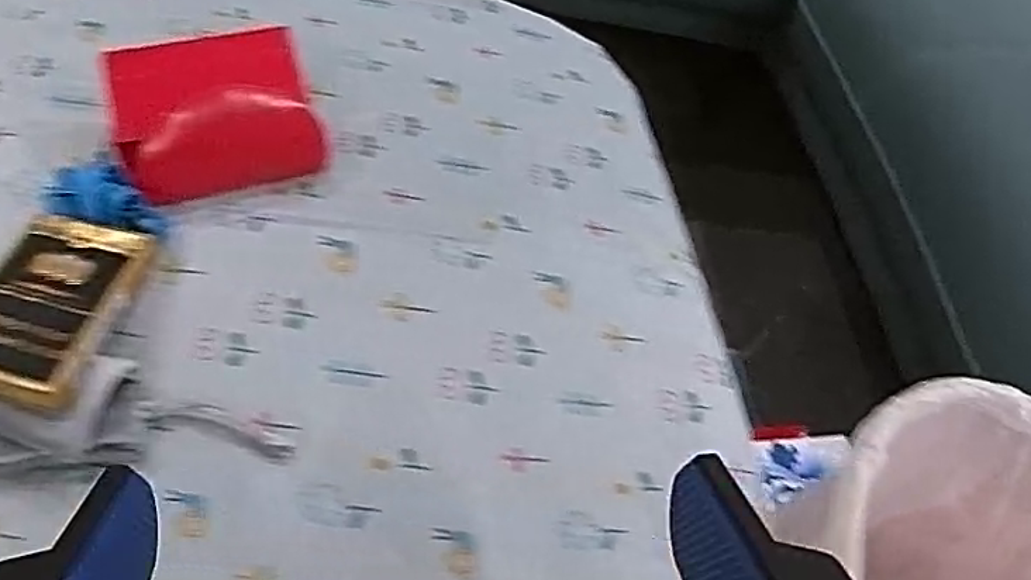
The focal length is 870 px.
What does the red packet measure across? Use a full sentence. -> The width of the red packet is 0.087 m.
